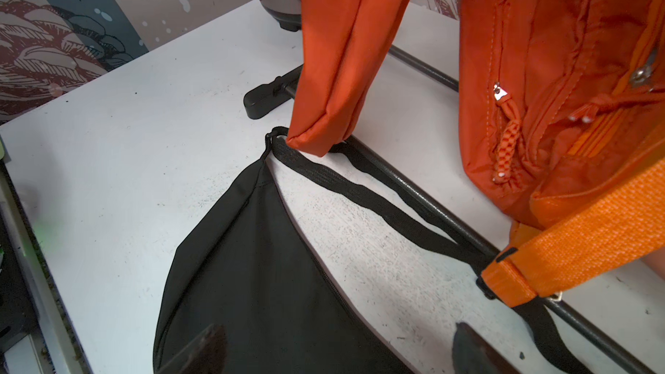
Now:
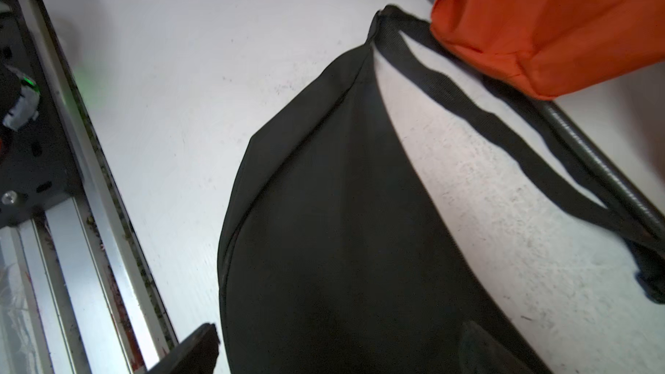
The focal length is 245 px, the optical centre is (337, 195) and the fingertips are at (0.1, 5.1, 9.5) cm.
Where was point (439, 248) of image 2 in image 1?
[328, 299]
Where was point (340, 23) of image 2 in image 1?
[246, 143]
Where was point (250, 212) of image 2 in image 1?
[178, 308]
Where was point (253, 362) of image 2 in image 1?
out of view
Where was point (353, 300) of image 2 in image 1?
[263, 359]
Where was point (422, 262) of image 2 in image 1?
[316, 313]
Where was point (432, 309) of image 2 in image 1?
[326, 350]
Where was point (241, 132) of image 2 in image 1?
[171, 244]
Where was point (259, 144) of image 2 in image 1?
[183, 251]
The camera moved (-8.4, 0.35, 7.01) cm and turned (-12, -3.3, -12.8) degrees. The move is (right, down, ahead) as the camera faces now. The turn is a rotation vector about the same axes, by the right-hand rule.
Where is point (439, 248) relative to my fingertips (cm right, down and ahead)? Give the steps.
Match in image 1: (328, 299)
Lens distortion: small
Without the rotation = (328, 299) rotated by (12, 3.3, 12.8) degrees = (326, 240)
Disparity in x = 326 - 439 = -113 px
Pixels from centre = 326 - 337 = -11 px
Depth = (focal length × move right - pixels from centre × move ahead) / disparity = (245 × (-8.4) - (-11) × 7.01) / (-113) = (-2058 - (-77.11)) / (-113) = -1980.89 / (-113) = 17.5 cm
Right of the camera ≈ 7.3 cm
Down from the camera ≈ 3.5 cm
From the fingertips = (right, down, depth) - fingertips = (7.3, 3.5, 17.5) - (0.1, 5.1, 9.5) = (7.2, -1.6, 8.0) cm
If I closed now, would that point be between the fingertips? no
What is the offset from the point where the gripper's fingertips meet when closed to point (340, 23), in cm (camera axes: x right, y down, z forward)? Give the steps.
Match in image 1: (246, 143)
Lens distortion: small
Without the rotation = (246, 143) rotated by (12, 3.3, 12.8) degrees = (276, 69)
Disparity in x = 276 - 340 = -64 px
Pixels from centre = 276 - 337 = -61 px
Depth = (focal length × move right - pixels from centre × move ahead) / disparity = (245 × (-8.4) - (-61) × 7.01) / (-64) = (-2058 - (-427.61)) / (-64) = -1630.39 / (-64) = 25.5 cm
Right of the camera ≈ 0.3 cm
Down from the camera ≈ -16.7 cm
From the fingertips = (right, down, depth) - fingertips = (0.3, -16.7, 25.5) - (0.1, 5.1, 9.5) = (0.2, -21.8, 16.0) cm
If I closed now, would that point be between the fingertips? no
